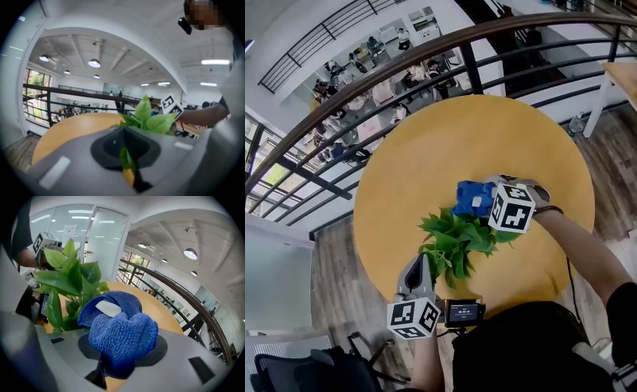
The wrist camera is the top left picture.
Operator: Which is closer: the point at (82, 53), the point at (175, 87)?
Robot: The point at (82, 53).
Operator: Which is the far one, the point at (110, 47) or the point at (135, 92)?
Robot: The point at (135, 92).
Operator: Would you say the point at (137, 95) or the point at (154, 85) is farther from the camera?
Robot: The point at (137, 95).
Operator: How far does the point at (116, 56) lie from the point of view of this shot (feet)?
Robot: 11.7 ft.
